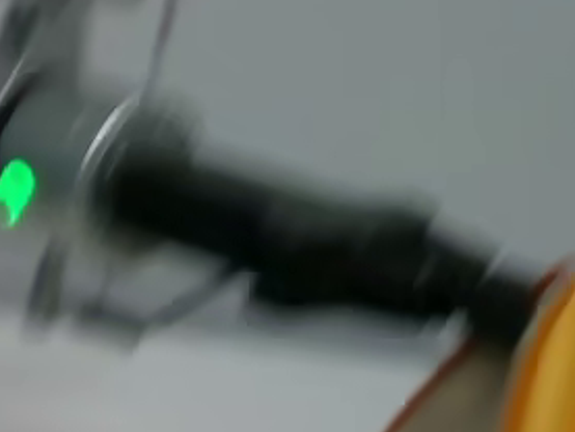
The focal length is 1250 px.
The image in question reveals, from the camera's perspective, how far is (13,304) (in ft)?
2.78

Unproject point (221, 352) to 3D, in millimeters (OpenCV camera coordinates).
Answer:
(-41, 85, 813)

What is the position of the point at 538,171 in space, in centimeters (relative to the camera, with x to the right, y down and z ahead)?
(18.0, -3.1, 89.4)

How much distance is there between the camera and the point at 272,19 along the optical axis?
2.700ft

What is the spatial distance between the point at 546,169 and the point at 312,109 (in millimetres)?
181

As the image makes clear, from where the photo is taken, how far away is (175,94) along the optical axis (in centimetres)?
82.6

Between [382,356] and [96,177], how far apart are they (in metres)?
0.44

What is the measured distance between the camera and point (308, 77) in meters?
0.84

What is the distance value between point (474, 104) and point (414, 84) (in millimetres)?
48

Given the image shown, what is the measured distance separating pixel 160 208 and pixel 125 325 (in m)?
0.37

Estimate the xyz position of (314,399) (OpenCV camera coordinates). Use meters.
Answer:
(0.017, 0.110, 0.772)

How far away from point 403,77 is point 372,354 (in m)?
0.19

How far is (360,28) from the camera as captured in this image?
0.84 metres

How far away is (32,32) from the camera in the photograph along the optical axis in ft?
1.63

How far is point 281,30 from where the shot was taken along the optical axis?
826mm

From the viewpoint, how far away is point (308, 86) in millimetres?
842

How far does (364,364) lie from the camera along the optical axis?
2.780 feet

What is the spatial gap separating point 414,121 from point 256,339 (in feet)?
0.60
